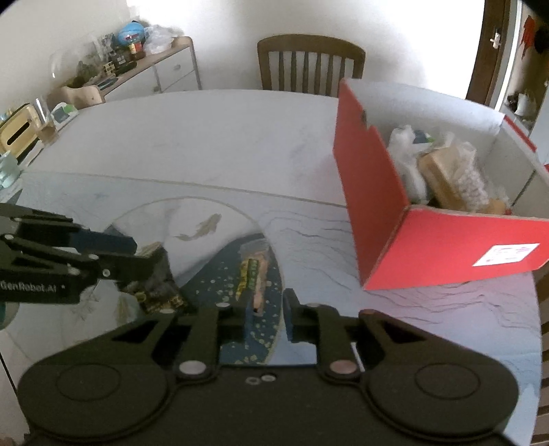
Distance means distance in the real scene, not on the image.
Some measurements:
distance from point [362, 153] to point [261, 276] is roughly 5.4 in
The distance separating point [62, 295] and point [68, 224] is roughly 3.9 in.
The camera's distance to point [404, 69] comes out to 31.3 in.
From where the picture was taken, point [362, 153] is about 8.0 in away.
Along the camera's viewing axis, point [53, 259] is 4.0 in out.
